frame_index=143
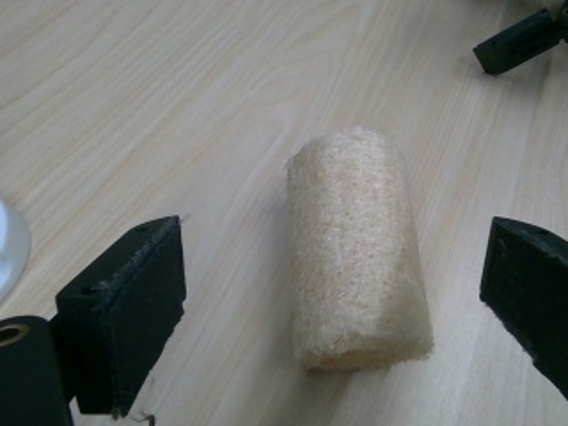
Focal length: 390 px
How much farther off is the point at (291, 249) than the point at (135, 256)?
68 mm

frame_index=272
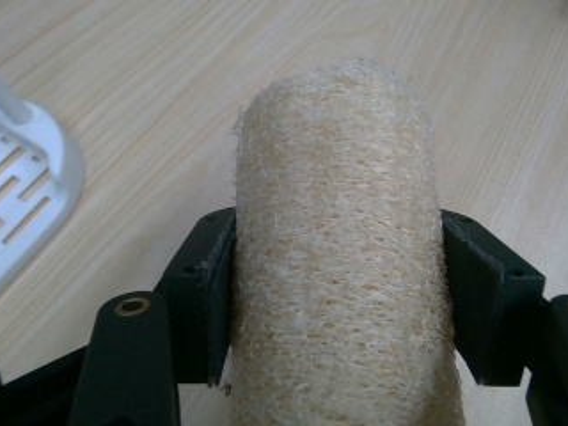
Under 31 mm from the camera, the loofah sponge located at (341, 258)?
no

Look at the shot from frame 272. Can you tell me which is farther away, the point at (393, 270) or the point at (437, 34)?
the point at (437, 34)

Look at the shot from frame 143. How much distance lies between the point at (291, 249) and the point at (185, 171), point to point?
81 mm

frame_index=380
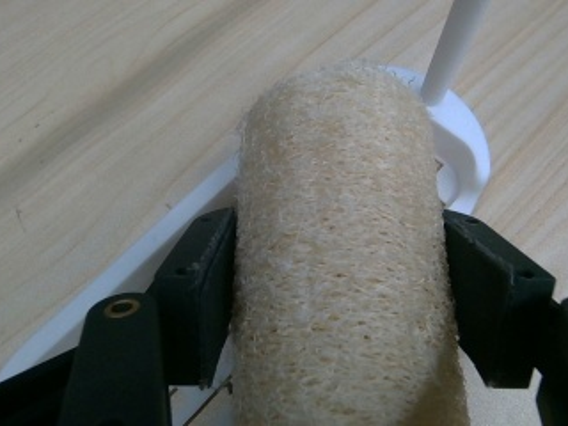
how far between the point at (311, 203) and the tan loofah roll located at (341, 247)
9 mm

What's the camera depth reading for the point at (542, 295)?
64 mm

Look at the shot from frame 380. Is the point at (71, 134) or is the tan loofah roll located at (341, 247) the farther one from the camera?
the point at (71, 134)

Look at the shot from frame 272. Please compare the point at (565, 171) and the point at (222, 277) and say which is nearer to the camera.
the point at (222, 277)

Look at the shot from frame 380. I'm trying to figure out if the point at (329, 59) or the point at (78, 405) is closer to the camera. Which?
the point at (78, 405)

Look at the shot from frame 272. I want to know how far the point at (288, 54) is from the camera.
188 mm

